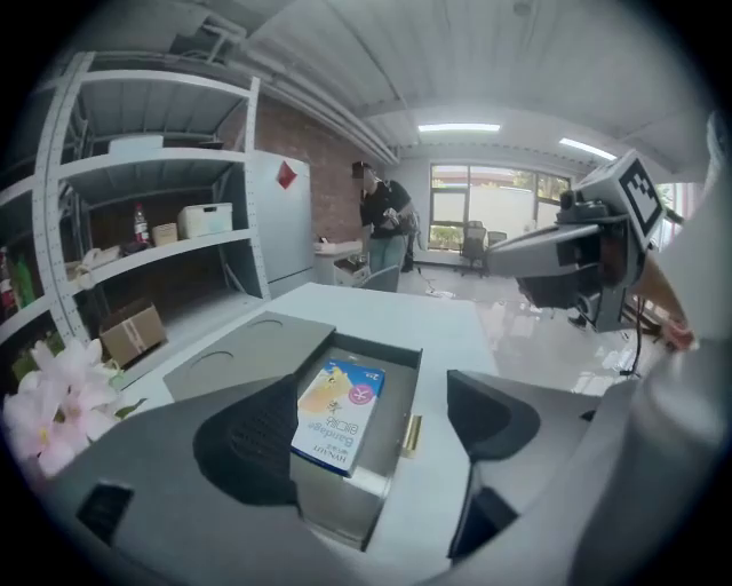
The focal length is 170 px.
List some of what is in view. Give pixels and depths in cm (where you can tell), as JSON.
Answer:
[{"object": "small package", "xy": [340, 416], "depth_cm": 16.4}, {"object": "small brass latch", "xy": [412, 436], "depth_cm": 14.3}, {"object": "open grey rectangular container", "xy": [333, 505]}]

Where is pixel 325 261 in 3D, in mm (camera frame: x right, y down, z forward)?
(-444, -324, 1763)

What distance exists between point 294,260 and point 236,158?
748 mm

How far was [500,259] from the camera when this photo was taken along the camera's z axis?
0.415 feet

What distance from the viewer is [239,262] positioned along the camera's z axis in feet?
3.300

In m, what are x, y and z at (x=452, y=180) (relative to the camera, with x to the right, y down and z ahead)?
(1.956, -2.598, 3.347)

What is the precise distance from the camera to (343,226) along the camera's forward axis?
2.706 metres

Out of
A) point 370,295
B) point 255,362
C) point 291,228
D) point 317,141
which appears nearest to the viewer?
point 255,362

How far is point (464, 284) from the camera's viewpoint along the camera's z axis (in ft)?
9.100

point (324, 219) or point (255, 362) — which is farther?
point (324, 219)

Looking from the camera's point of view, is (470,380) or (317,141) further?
(317,141)

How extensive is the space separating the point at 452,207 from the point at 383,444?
452.4cm

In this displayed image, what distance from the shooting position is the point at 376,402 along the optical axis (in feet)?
0.627

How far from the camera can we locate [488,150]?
2.626 meters

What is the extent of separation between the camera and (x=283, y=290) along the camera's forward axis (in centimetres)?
115.3

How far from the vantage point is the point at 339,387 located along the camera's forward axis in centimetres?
20.1

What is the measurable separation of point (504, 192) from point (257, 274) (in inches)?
186.83

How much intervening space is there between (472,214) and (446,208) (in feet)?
2.069
